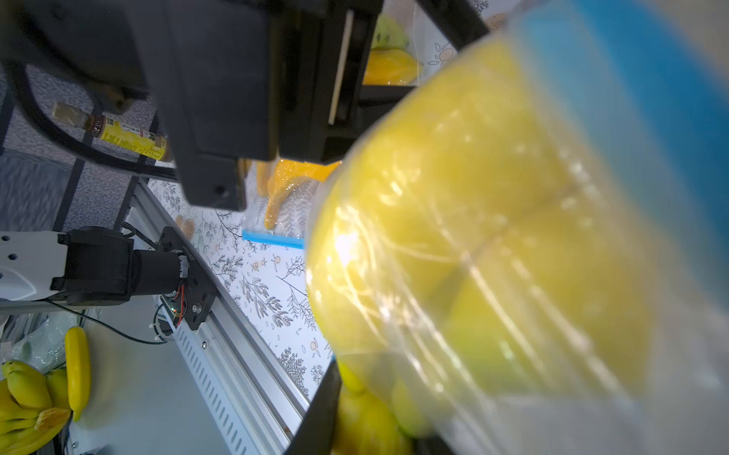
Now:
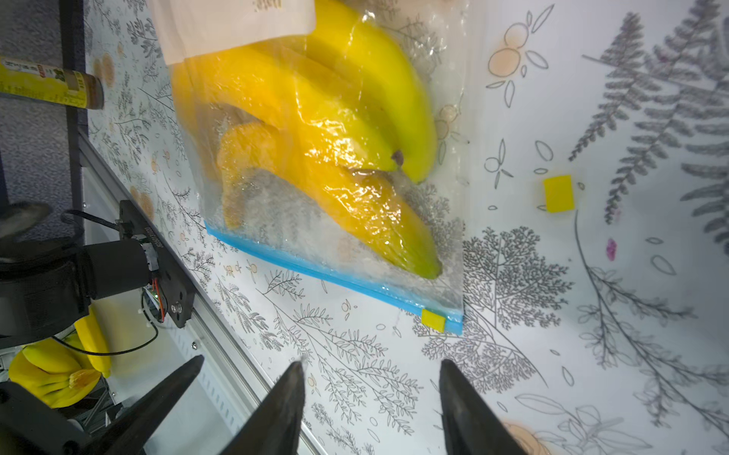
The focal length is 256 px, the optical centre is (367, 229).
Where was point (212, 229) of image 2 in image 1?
[249, 234]
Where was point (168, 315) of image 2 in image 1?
[183, 321]
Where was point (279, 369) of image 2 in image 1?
[285, 344]
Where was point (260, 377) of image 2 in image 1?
[264, 358]
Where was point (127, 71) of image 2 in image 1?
hidden
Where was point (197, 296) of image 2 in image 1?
[217, 298]
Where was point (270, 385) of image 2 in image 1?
[273, 363]
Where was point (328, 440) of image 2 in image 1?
hidden
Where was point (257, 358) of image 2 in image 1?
[266, 339]
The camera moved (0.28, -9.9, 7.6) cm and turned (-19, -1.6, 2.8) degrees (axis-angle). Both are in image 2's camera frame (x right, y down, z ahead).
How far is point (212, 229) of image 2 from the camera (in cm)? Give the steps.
Match in image 1: (249, 234)
Lens distortion: small
Corrected for the turn = (249, 234) rotated by (19, 1.6, -2.8) degrees = (251, 153)
Shift in y = 153 - 229 = -76 px
Pixels from centre = 153 - 229 = -76 px
Depth = (focal length × move down - pixels from centre × move ahead) / shift = (256 × (-9.9) - (-76) × 7.6) / (-76) = (-2534.4 - (-577.6)) / (-76) = -1956.8 / (-76) = 25.7 cm
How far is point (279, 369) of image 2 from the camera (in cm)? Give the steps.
Match in image 1: (285, 344)
Lens distortion: small, but non-square pixels can throw off triangulation
Estimated depth ≈ 24.0 cm
